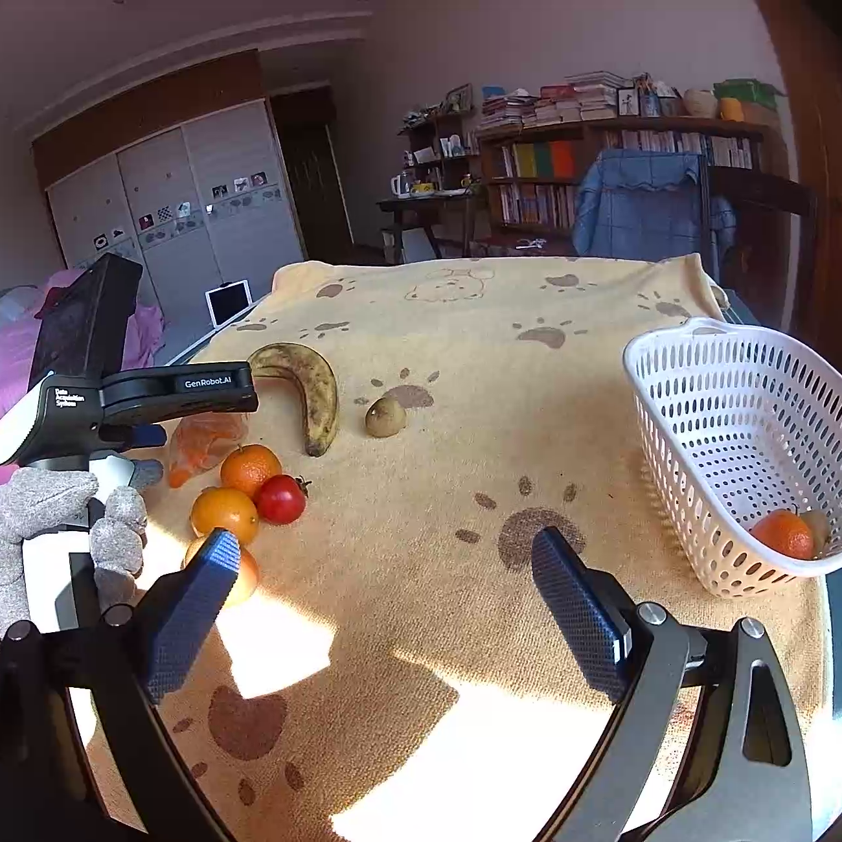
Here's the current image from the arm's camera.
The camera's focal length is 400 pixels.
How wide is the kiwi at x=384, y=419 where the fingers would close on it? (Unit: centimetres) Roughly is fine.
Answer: 3 centimeters.
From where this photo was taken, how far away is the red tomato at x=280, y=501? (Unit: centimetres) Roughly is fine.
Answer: 22 centimeters.
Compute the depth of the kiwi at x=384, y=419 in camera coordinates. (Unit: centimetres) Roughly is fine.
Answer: 27 centimeters.
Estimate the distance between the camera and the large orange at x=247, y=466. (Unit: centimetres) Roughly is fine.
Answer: 24 centimeters.
